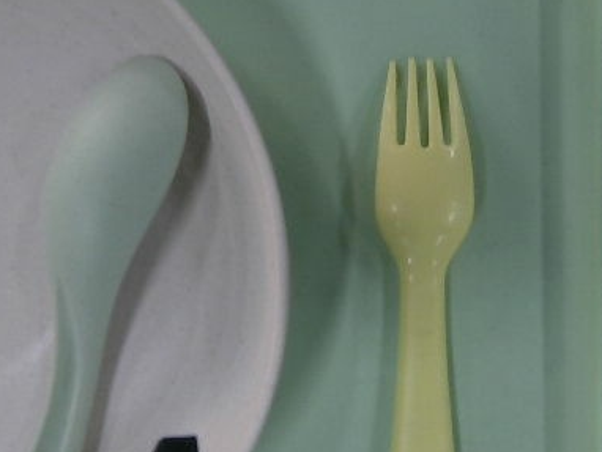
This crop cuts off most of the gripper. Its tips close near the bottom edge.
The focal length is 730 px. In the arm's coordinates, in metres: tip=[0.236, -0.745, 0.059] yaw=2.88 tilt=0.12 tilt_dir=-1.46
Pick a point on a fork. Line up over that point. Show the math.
Fork: at (421, 178)
Spot straight below the gripper: (415, 395)
Offset right in the picture ≈ 0.004 m
Offset up in the picture ≈ 0.060 m
Picture right, in the arm's axes = (cos(yaw), sin(yaw)) = (cos(2.88), sin(2.88)) = (-0.966, 0.259)
Picture up, in the arm's axes = (-sin(yaw), cos(yaw)) = (-0.259, -0.966)
Move = offset right × picture right + offset up × picture up = 0.004 × (-0.966, 0.259) + 0.060 × (-0.259, -0.966) = (-0.019, -0.057) m
New position = tip + move = (0.236, -0.745) + (-0.019, -0.057) = (0.217, -0.802) m
Distance to move = √((-0.019)² + (-0.057)²) = 0.060 m
Lined up before moving (within 0.02 m)? 0.060 ≥ 0.02, so no
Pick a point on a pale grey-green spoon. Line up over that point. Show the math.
Pale grey-green spoon: at (117, 158)
Spot straight below the gripper: (415, 395)
Offset right in the picture ≈ -0.077 m
Offset up in the picture ≈ 0.067 m
Picture right, in the arm's axes = (cos(yaw), sin(yaw)) = (cos(2.88), sin(2.88)) = (-0.966, 0.259)
Picture up, in the arm's axes = (-sin(yaw), cos(yaw)) = (-0.259, -0.966)
Move = offset right × picture right + offset up × picture up = -0.077 × (-0.966, 0.259) + 0.067 × (-0.259, -0.966) = (0.057, -0.085) m
New position = tip + move = (0.236, -0.745) + (0.057, -0.085) = (0.293, -0.830) m
Distance to move = √(0.057² + (-0.085)²) = 0.102 m
Lined up before moving (within 0.02 m)? 0.102 ≥ 0.02, so no
